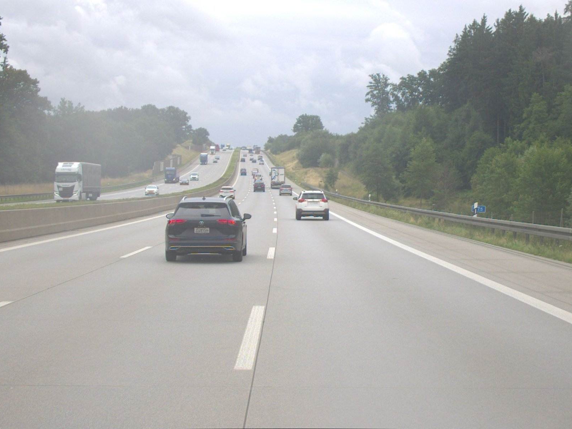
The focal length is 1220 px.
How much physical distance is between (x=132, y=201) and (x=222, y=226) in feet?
143

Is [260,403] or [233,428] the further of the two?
[260,403]

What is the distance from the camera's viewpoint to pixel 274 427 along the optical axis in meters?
8.06

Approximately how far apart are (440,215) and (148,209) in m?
22.2

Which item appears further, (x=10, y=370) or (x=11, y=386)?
(x=10, y=370)

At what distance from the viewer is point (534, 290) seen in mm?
19839

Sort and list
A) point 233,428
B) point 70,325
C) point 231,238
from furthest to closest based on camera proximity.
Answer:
point 231,238 → point 70,325 → point 233,428

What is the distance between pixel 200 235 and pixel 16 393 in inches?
605

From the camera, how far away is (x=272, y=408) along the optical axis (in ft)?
28.8

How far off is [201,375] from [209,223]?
1446 cm

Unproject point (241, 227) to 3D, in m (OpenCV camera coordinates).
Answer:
(-0.91, 0.27, 24.91)

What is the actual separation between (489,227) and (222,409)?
37.6 meters

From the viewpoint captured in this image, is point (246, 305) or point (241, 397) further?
point (246, 305)

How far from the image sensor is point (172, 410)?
8.69 metres

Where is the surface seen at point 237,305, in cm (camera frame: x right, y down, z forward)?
(-67, 123, 1675)

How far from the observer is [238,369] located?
10.8 meters

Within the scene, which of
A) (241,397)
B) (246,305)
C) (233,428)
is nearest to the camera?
(233,428)

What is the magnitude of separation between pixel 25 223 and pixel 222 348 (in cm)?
2921

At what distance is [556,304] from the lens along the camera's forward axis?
1730 cm

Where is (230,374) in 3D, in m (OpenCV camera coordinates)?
(-0.47, 1.35, 10.41)

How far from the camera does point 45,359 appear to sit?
37.2 ft

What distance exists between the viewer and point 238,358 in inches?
452

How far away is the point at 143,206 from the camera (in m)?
72.4
